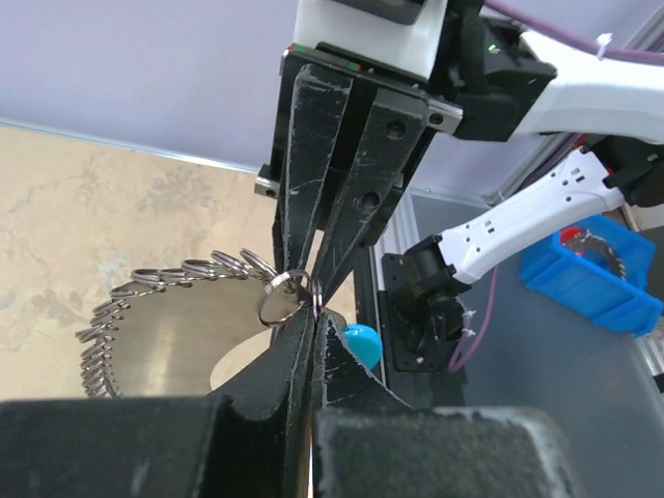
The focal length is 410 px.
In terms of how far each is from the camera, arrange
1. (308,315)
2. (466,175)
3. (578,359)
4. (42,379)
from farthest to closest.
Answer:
(466,175)
(578,359)
(42,379)
(308,315)

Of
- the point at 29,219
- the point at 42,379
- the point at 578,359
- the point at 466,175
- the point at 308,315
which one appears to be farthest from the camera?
the point at 466,175

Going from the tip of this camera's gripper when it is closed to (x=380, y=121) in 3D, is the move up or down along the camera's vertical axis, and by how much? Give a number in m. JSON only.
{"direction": "up", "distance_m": 0.074}

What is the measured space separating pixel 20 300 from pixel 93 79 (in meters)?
0.35

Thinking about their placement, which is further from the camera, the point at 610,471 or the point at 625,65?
the point at 610,471

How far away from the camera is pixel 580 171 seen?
42.3 centimetres

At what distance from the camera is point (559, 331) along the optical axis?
2.313 feet

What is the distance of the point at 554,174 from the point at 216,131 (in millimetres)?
530

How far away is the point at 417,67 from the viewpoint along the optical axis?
16.3 centimetres

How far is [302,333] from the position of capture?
116 mm

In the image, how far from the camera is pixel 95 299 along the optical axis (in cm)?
50.4

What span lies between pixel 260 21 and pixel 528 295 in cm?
62.8

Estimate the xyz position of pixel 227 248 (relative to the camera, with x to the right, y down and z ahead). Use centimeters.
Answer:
(-16.6, -0.6, 60.6)

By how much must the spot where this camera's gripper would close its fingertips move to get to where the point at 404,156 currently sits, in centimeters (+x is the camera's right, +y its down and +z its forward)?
(3.4, -6.3, 1.4)

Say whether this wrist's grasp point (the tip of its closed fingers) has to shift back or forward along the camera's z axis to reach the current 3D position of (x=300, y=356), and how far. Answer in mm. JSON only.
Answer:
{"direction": "back", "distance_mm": 50}

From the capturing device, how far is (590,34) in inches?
23.63

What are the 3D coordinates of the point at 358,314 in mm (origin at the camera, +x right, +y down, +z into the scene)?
(30, 95, 612)

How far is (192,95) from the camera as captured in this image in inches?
25.26

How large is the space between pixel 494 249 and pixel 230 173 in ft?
1.47

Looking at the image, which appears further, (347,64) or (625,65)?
(625,65)

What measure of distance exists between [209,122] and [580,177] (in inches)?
22.00

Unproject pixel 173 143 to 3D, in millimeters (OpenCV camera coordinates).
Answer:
(-292, -192, 712)

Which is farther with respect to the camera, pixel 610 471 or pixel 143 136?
pixel 143 136

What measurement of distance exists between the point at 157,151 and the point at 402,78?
2.041 ft

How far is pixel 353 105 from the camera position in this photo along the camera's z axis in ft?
0.54

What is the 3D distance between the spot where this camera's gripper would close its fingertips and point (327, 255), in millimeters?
37

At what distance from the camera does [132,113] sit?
66.2cm
